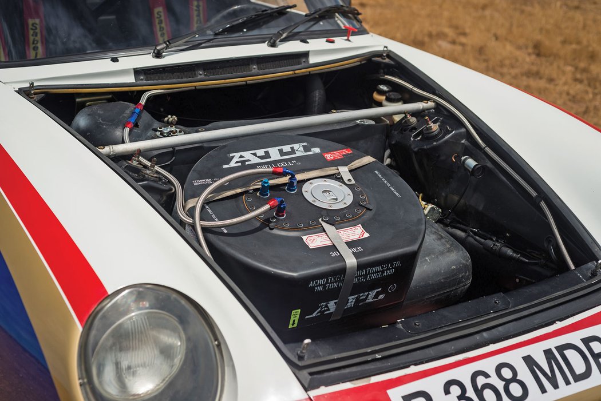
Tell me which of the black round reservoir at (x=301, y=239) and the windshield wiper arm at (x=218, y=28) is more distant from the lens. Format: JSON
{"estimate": "windshield wiper arm"}
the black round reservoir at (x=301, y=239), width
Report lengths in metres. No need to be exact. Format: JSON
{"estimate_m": 0.6}
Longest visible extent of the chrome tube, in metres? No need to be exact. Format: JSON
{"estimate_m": 0.9}
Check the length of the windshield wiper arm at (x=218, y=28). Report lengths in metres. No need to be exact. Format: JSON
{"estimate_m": 0.5}
